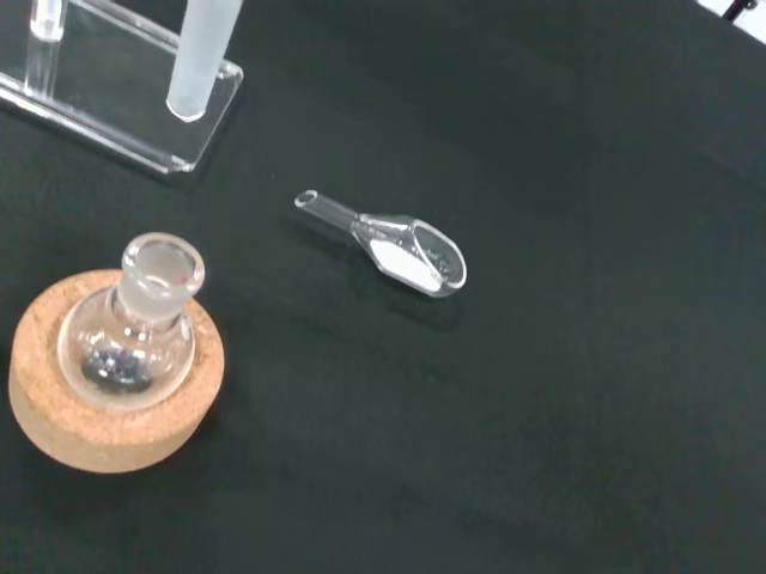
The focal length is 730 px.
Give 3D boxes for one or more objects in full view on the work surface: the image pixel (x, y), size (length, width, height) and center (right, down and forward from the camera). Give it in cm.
glass weighing funnel: [408, 250]; [10.4, 2.8, 2.7]; [0.1, -2.8, 41.2] cm

